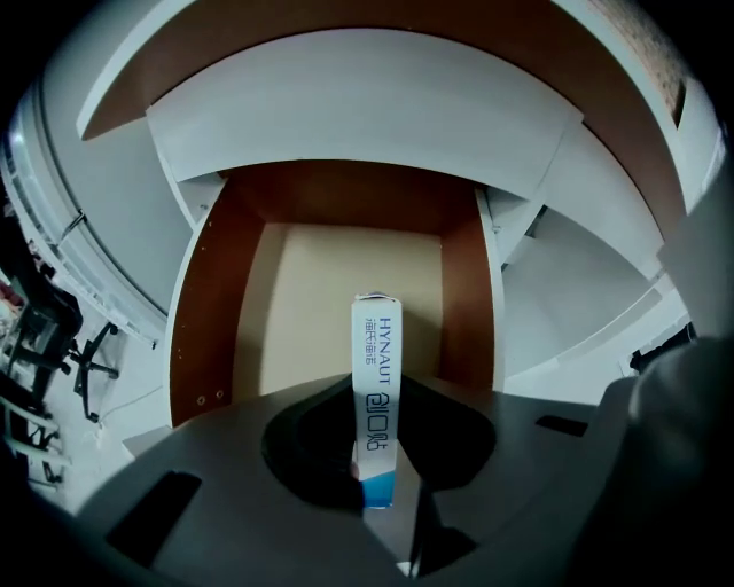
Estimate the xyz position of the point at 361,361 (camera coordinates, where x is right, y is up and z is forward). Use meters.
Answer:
(-0.003, -0.034, 0.078)

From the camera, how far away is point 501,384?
4.27 inches

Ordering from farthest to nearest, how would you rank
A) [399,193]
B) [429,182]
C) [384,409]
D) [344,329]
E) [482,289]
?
[344,329] → [399,193] → [429,182] → [482,289] → [384,409]

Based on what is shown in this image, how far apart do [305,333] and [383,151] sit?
0.680 ft

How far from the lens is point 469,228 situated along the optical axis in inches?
6.53

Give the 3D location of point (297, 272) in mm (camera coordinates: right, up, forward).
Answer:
(-99, 25, 231)

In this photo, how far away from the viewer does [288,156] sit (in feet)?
0.307

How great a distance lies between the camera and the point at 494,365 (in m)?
0.112

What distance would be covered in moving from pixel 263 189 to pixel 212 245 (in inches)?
3.63

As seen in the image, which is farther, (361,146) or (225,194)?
(225,194)

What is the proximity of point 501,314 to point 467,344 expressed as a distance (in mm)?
49

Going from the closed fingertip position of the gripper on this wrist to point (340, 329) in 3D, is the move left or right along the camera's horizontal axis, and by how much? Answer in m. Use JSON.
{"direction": "left", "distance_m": 0.044}

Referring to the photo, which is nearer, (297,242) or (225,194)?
(225,194)

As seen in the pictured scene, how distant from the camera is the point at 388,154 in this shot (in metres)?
0.091

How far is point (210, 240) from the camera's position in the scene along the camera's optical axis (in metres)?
0.147

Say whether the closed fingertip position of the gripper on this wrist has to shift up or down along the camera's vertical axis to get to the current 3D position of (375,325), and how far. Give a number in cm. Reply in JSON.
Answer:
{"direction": "up", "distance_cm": 3.7}

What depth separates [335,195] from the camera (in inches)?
7.63

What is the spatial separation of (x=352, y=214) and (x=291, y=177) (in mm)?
93

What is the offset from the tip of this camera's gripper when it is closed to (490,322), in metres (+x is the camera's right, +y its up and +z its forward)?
(0.093, 0.026, 0.014)

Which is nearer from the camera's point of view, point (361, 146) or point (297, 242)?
point (361, 146)

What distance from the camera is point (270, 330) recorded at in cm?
21.0

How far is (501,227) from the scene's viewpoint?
0.133 metres

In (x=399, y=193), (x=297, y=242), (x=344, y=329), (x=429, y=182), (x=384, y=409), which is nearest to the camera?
(x=384, y=409)

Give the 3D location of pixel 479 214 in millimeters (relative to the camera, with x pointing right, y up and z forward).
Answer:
(109, 74, 144)

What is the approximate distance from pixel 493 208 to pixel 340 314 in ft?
0.698

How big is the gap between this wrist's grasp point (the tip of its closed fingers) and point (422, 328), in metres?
0.125

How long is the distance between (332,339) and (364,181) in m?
0.191
